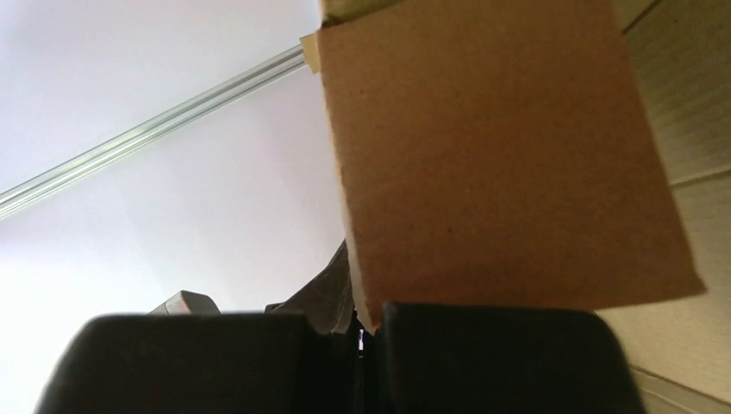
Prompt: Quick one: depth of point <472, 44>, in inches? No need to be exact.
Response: Around 3 inches.

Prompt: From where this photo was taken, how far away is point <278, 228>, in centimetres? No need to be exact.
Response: Around 76 centimetres.

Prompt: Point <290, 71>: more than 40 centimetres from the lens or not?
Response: Yes.

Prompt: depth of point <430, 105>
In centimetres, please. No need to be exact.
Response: Around 8 centimetres.

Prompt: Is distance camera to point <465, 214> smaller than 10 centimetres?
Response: Yes.

